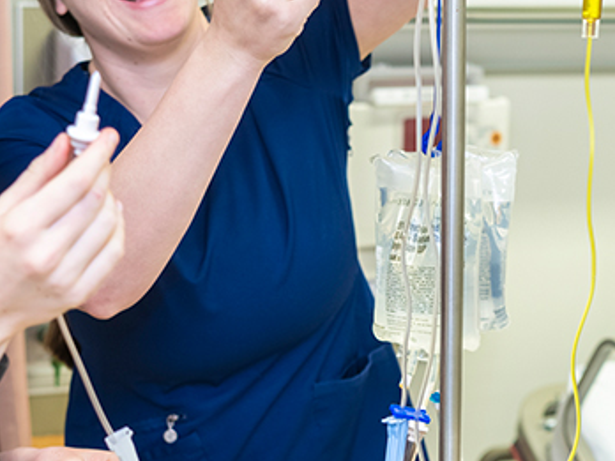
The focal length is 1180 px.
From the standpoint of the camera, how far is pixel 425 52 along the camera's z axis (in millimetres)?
2466

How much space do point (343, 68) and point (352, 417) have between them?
1.46 ft

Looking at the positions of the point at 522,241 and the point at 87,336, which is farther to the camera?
the point at 522,241

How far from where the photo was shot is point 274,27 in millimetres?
1067

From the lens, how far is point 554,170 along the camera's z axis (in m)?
2.83

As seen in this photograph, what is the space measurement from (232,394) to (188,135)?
43 cm

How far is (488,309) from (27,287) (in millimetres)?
632

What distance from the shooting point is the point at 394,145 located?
2.44 m

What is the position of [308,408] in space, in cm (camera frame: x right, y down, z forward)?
(0, 22, 146)

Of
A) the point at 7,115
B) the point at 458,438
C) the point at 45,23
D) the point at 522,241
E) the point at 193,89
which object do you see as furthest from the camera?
the point at 522,241

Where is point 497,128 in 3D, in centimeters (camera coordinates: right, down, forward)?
(40, -22, 251)

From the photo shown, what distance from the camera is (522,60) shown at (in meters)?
2.69

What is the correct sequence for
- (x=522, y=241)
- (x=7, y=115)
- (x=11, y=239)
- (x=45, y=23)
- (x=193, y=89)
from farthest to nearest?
(x=522, y=241), (x=45, y=23), (x=7, y=115), (x=193, y=89), (x=11, y=239)

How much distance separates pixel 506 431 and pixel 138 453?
5.43 feet

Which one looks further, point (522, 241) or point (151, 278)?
point (522, 241)

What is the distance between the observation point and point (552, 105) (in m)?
2.80

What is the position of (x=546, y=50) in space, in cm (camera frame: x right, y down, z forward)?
(54, -41, 267)

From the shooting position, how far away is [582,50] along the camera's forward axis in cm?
271

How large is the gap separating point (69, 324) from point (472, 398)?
151 cm

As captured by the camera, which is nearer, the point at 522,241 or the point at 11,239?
the point at 11,239

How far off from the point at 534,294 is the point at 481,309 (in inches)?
66.1

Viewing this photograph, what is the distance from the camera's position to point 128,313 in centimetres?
138

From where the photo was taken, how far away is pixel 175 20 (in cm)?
141
